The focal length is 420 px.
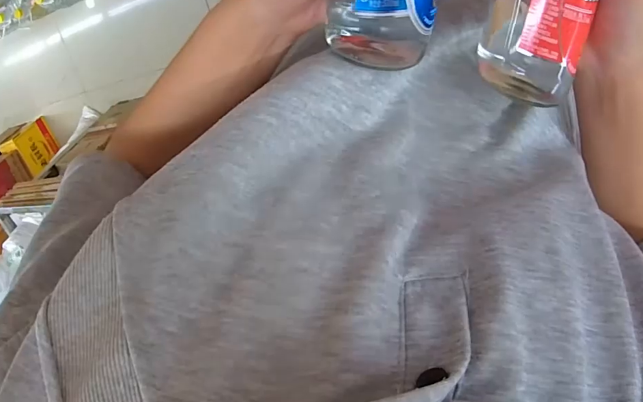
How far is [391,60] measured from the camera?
9.46 inches

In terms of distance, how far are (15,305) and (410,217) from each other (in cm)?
20.7

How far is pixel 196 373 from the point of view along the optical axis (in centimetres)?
14.7

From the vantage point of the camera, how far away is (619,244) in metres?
0.22

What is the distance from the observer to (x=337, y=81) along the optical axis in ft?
0.77

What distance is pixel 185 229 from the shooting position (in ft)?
0.59

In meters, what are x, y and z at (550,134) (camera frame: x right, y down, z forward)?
(0.165, -0.044, 0.268)

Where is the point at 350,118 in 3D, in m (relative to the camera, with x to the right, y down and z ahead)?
(0.017, -0.047, 0.239)

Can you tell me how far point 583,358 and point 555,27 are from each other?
16.6cm

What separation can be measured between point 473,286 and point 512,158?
0.10 m

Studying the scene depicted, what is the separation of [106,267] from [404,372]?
13.3 centimetres

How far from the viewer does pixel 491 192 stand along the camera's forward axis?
229 mm

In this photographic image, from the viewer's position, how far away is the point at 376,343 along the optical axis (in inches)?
6.12

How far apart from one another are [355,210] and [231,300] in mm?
73

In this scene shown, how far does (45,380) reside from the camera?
0.437ft

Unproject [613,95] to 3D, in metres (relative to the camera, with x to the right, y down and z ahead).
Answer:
(0.205, -0.068, 0.235)

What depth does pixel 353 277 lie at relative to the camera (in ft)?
0.58
